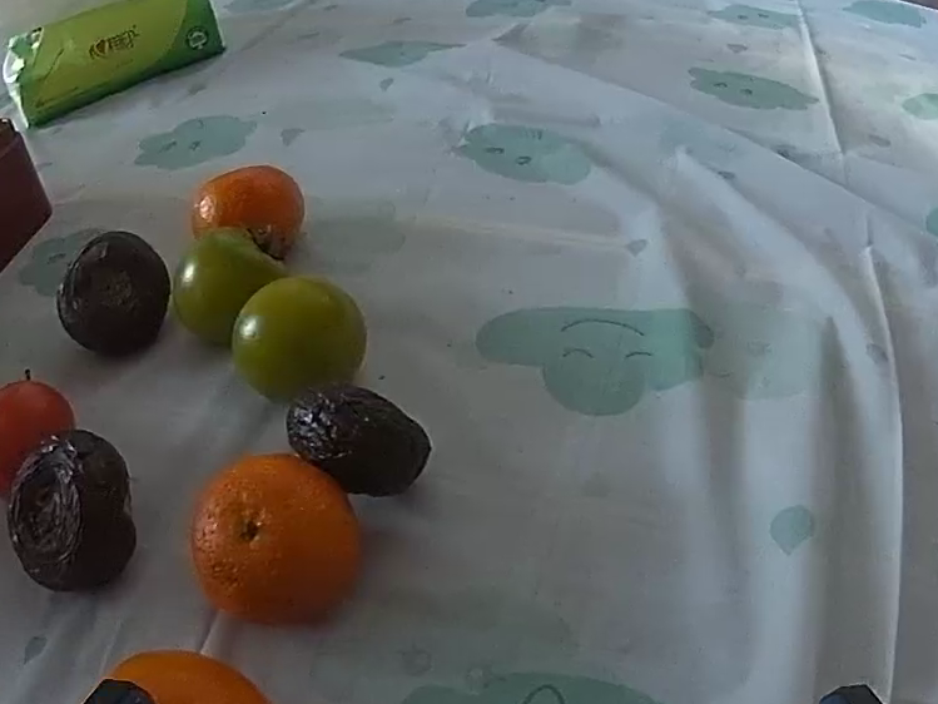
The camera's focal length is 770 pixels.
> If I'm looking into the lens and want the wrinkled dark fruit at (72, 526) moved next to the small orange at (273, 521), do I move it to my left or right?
left
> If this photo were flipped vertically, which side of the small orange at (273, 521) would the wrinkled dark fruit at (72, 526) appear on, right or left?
left
